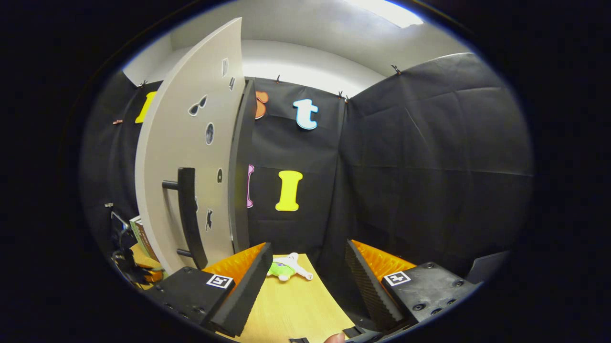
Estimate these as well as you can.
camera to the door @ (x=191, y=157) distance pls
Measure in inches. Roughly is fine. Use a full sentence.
The door @ (x=191, y=157) is at a depth of 7in.
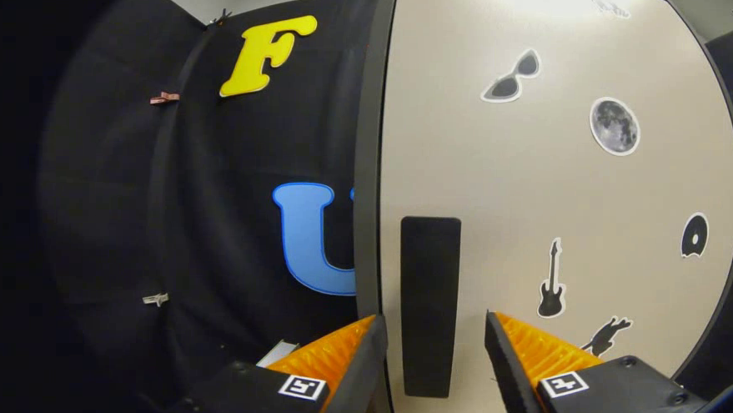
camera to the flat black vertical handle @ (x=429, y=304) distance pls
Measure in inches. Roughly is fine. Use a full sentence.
The flat black vertical handle @ (x=429, y=304) is at a depth of 6in.
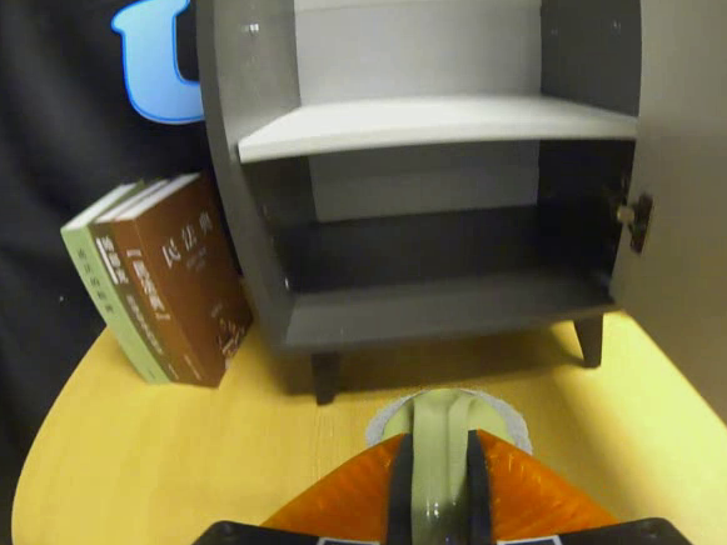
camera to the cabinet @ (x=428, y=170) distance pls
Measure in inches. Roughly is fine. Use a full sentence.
The cabinet @ (x=428, y=170) is at a depth of 22in.
